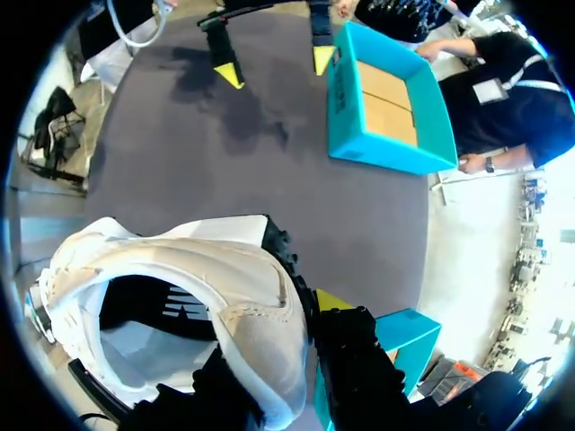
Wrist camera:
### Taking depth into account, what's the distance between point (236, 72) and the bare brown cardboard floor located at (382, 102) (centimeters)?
44.7cm

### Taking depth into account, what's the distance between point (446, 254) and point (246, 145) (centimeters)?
216.7cm

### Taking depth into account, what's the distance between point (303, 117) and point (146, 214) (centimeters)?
40.6cm

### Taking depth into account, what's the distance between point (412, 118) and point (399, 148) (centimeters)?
29.9cm

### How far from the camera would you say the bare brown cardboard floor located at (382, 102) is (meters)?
0.426m

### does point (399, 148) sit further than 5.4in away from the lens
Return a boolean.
true

